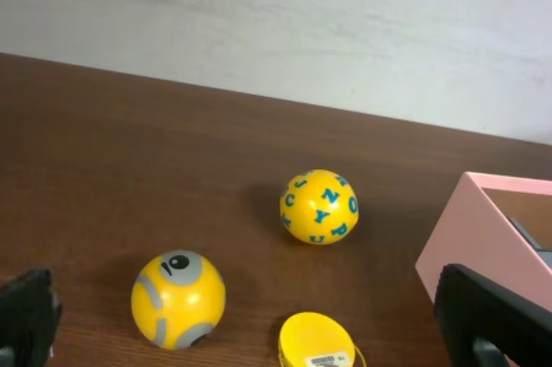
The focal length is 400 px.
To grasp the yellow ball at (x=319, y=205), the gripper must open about 6.3 centimeters.
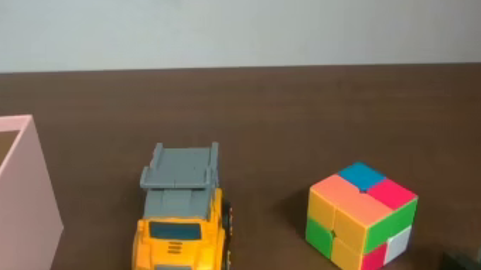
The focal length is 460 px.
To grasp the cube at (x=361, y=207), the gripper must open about 7.7 centimeters.
